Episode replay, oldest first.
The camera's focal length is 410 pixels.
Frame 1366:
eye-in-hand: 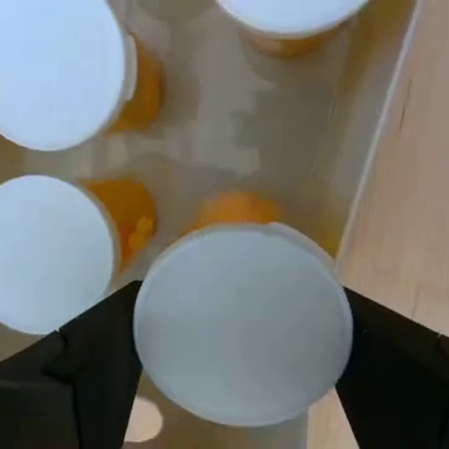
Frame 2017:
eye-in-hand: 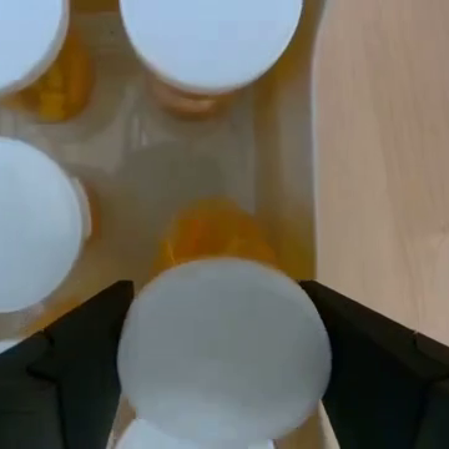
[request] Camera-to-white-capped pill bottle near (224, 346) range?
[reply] That's 0.077 m.
